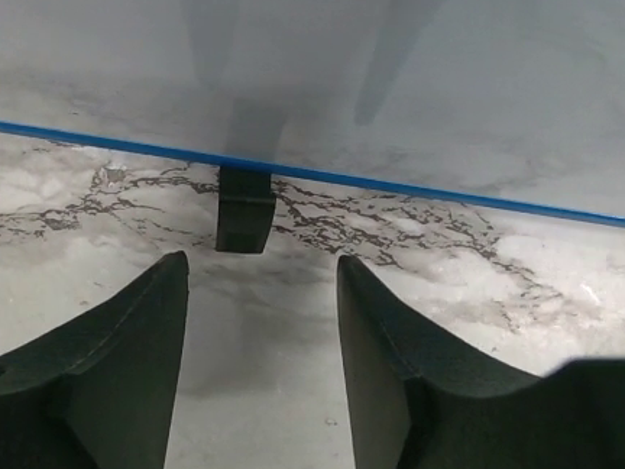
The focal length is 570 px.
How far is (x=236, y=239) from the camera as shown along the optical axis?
0.489 feet

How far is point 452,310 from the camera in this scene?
171 mm

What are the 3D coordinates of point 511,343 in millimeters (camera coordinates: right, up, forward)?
(59, -32, 174)

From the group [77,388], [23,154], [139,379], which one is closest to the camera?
[77,388]

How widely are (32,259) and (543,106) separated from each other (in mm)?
151

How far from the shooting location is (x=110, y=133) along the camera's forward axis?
5.97 inches

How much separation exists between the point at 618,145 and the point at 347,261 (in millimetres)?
92

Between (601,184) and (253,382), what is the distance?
0.117m

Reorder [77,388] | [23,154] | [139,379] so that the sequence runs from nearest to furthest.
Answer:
1. [77,388]
2. [139,379]
3. [23,154]

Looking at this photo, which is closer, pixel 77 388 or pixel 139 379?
pixel 77 388

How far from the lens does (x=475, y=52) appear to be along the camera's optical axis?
0.158 m

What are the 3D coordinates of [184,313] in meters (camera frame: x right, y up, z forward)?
(-0.033, -0.020, 0.145)

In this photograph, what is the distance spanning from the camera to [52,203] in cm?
15.3

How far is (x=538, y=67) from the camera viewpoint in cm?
16.2

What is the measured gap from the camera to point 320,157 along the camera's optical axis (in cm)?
15.9

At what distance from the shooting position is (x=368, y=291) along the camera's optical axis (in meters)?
0.116

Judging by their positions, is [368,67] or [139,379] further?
[368,67]

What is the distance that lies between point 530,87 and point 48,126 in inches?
5.34

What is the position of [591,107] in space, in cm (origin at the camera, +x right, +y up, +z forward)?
(8.1, 3.7, 16.5)

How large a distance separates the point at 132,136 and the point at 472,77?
9.7 cm

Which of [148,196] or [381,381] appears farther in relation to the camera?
[148,196]

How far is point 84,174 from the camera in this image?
15.2 cm
